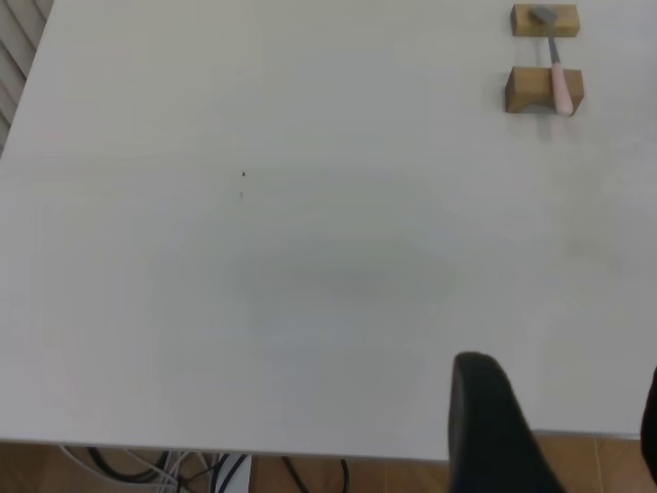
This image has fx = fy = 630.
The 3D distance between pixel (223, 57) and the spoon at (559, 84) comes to 31 centimeters.
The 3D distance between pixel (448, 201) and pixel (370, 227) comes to 7 centimeters.
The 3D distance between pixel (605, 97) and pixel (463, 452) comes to 57 centimeters.
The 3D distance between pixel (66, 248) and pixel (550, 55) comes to 46 centimeters.
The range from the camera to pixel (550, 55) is 59 centimeters.
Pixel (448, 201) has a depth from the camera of 54 centimeters.
